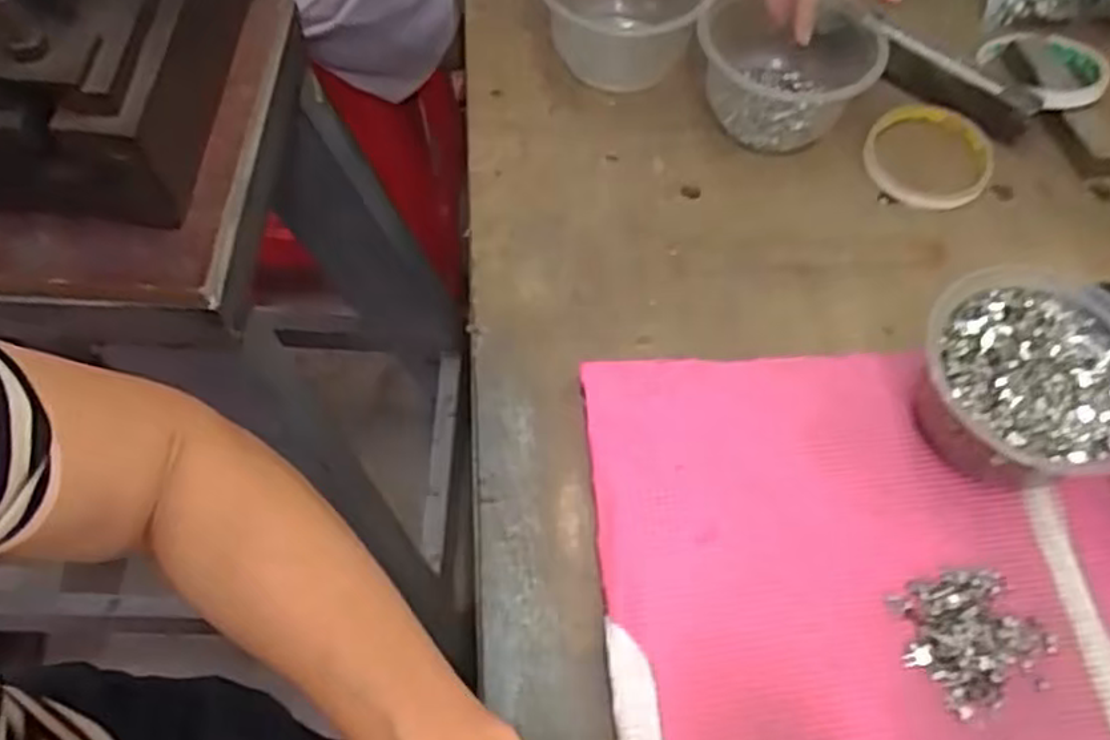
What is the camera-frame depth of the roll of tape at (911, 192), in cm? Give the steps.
Edge pixels: (862, 158), (994, 158)
Real span parallel to the image plane: about 8.7 cm
Apparent span = 994 - 862 = 132 px
Focal length: about 860 px
Depth = focal length * real span / apparent span = 860 * 8.7 / 132 = 56.7 cm
